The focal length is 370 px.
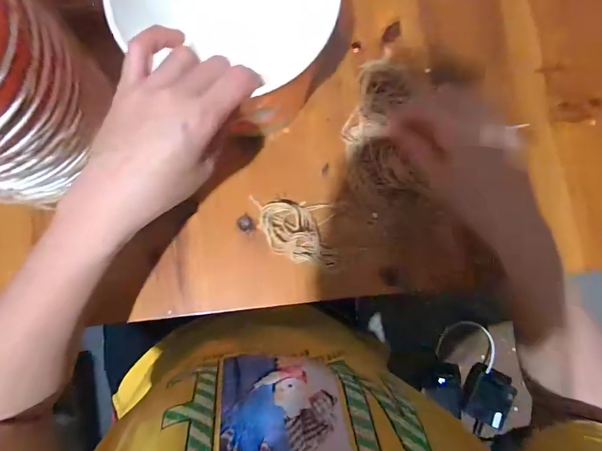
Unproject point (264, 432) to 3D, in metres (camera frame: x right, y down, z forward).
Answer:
(-0.024, 0.138, 0.248)

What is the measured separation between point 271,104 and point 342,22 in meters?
0.13

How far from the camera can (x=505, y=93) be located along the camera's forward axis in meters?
0.41

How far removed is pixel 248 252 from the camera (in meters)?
0.38

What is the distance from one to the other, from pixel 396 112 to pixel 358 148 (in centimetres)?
5.5

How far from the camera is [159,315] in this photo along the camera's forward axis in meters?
0.38

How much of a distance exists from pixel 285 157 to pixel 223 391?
237 millimetres

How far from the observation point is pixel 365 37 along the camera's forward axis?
412mm

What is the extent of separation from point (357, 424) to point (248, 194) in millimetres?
237

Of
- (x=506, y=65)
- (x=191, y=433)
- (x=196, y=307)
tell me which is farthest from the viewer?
(x=506, y=65)

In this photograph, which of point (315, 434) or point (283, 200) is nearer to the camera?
point (315, 434)

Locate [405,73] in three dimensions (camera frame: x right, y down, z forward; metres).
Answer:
(0.111, -0.161, 0.395)

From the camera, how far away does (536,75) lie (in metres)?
0.40

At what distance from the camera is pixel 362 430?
0.25 m

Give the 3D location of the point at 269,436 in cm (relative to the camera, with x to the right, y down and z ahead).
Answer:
(-2.1, 14.0, 24.6)

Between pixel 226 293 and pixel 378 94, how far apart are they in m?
0.26

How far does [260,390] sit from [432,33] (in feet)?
1.32

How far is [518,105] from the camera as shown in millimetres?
405

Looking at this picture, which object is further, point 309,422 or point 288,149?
point 288,149

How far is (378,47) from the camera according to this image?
0.41 m

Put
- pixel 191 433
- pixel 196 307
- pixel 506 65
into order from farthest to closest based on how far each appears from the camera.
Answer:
pixel 506 65 > pixel 196 307 > pixel 191 433

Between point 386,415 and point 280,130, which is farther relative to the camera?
point 280,130

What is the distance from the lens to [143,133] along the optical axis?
0.23 meters
